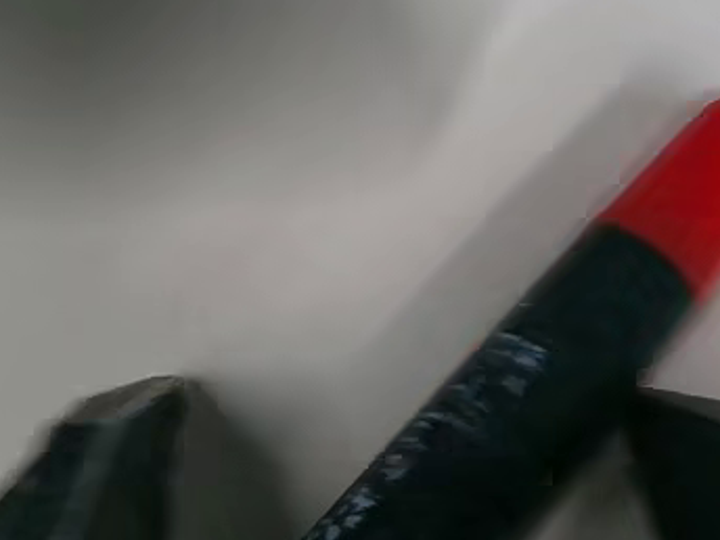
**Find which of the spot at column 507, row 509 and the spot at column 413, row 365 lies farther from the camera.**
The spot at column 413, row 365.

**Estimate the distance between the camera and the spot at column 549, row 392.**
0.090 m.

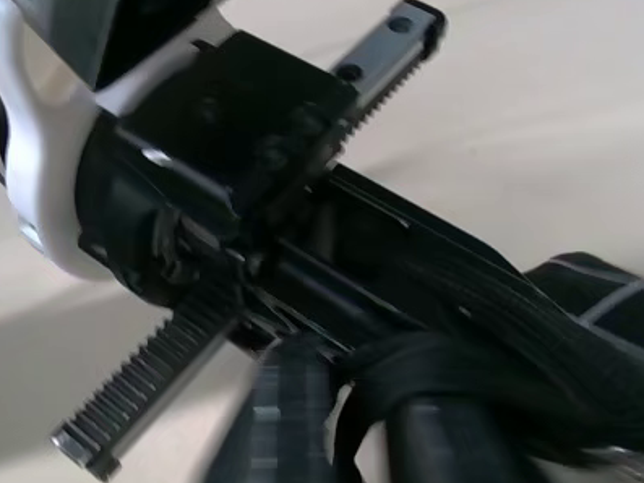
**Find which of the spot at column 146, row 404 and the spot at column 594, row 161 lies farther from the camera.**
The spot at column 594, row 161.

**Estimate the distance between the camera and the spot at column 211, row 341.**
0.118 m.

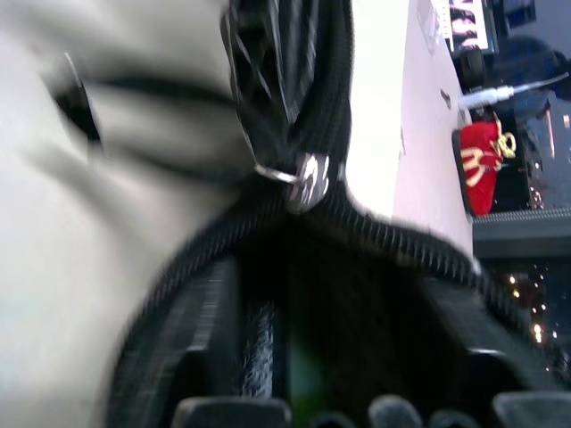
**Estimate the distance between the camera and the spot at column 299, row 177.**
0.072 m.

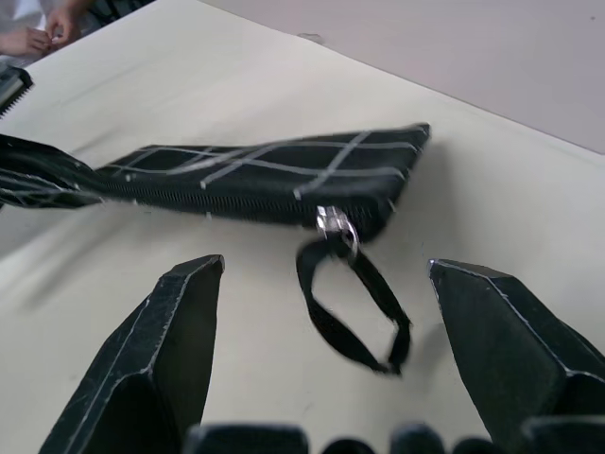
**Estimate the distance between the camera and the spot at column 506, row 321.**
0.068 m.

